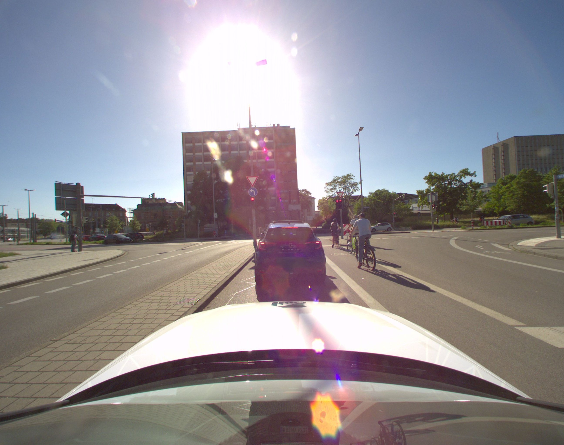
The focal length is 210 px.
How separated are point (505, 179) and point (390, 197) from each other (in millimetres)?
57870

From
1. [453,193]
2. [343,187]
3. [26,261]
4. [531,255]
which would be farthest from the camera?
[343,187]

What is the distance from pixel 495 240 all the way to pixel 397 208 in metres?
29.9

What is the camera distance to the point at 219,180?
53.0 metres

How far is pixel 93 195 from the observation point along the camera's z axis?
20460mm

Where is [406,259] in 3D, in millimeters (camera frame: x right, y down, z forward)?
(4696, 1476, 8233)

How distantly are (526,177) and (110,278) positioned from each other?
236ft

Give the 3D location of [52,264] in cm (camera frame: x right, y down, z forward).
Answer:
(-1223, 223, 1103)

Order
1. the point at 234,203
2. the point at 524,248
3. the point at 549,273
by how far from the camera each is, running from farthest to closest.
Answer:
1. the point at 234,203
2. the point at 524,248
3. the point at 549,273

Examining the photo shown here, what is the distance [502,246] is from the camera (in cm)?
1075

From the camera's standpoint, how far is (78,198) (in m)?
19.1

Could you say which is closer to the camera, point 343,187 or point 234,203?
point 234,203

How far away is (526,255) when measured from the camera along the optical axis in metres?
8.28

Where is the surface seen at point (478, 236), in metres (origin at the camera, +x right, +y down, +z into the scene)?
(13.33, 1.03, 14.61)

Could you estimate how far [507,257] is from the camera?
8135 mm

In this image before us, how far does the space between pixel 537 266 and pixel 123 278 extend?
13.1m

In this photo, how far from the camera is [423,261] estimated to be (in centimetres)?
780

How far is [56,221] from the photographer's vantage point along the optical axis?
187 feet

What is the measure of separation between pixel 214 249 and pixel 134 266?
16.9ft

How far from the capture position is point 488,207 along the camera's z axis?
180 ft

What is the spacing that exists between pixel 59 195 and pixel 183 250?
1383 cm

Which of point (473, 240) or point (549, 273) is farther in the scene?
point (473, 240)

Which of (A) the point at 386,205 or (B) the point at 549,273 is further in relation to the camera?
(A) the point at 386,205
